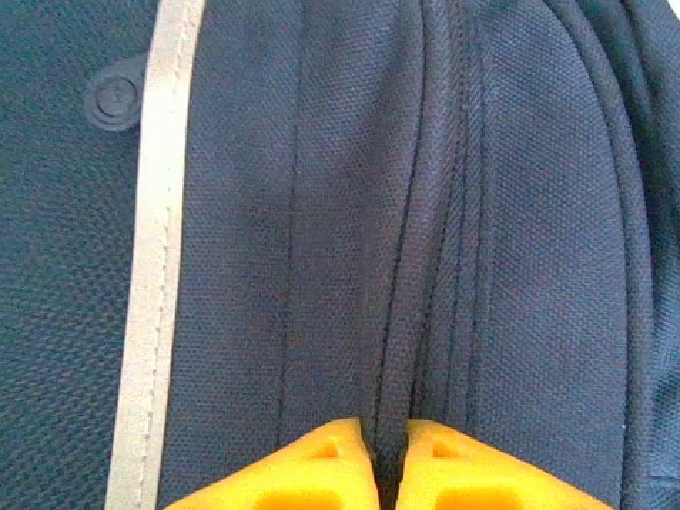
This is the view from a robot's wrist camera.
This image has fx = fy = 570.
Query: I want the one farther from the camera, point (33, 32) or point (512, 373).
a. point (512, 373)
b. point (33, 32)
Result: b. point (33, 32)
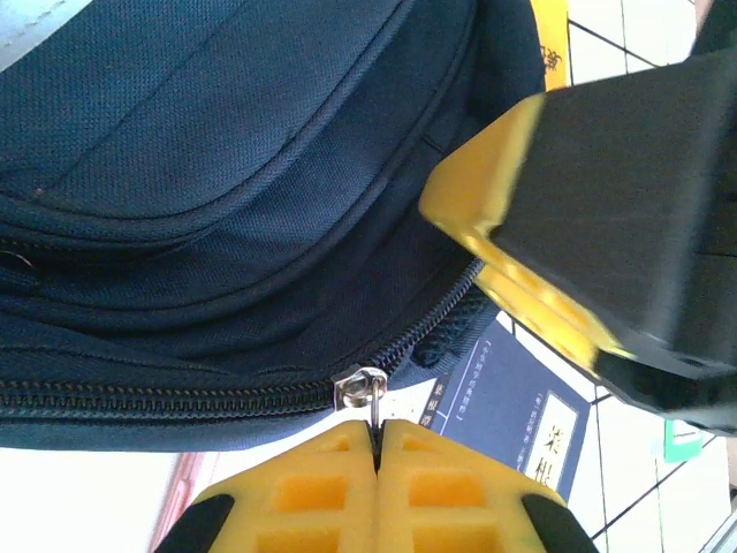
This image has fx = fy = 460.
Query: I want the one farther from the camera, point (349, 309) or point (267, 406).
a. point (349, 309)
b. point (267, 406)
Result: a. point (349, 309)
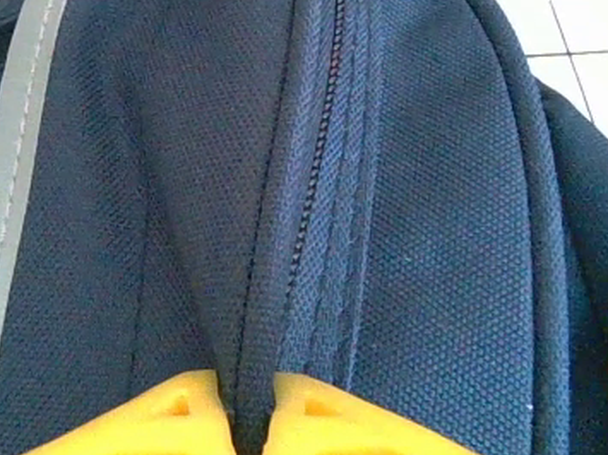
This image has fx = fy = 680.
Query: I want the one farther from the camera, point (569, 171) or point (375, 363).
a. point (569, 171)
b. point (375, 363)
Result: a. point (569, 171)
